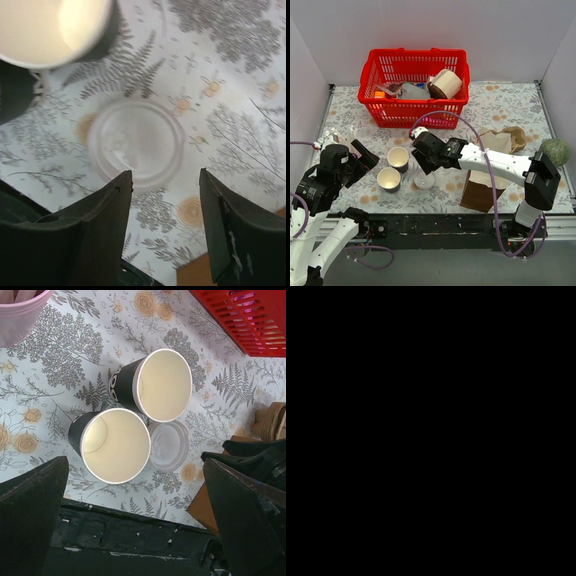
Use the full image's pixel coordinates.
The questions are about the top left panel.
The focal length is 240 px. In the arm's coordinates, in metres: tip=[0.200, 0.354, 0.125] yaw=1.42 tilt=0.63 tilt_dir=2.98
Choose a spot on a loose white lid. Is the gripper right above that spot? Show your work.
Loose white lid: at (136, 140)
Where the gripper would land: (166, 143)
Gap right in the image ≈ -0.030 m
Gap up in the image ≈ 0.004 m
Image right, in the arm's axes = (cos(yaw), sin(yaw)) = (cos(1.42), sin(1.42)) = (0.150, 0.989)
Image up, in the arm's axes = (-sin(yaw), cos(yaw)) = (-0.989, 0.150)
Move = gap right × image right + gap up × image up = -0.030 × (0.150, 0.989) + 0.004 × (-0.989, 0.150) = (-0.008, -0.029) m
New position = tip + move = (0.200, 0.354) + (-0.008, -0.029) = (0.192, 0.325) m
Length of the move = √((-0.008)² + (-0.029)²) = 0.030 m
Lined up (within 0.02 m)? 0.030 ≥ 0.02, so no
